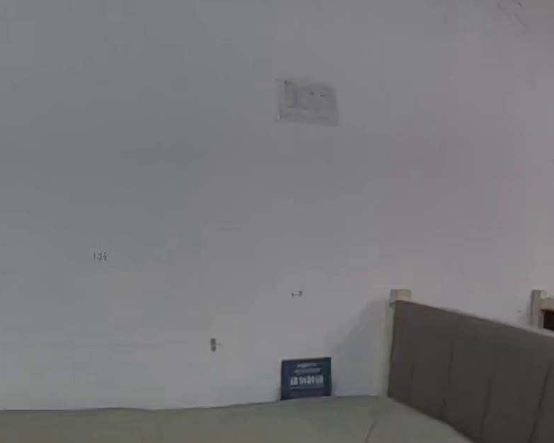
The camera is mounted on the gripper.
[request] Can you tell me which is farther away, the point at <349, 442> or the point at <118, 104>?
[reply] The point at <118, 104>.
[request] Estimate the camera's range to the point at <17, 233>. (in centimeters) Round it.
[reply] 102 centimeters.
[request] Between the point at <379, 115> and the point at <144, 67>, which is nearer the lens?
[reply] The point at <144, 67>.
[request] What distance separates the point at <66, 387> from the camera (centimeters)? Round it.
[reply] 101 centimeters.
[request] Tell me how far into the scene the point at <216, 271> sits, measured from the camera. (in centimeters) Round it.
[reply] 119 centimeters.
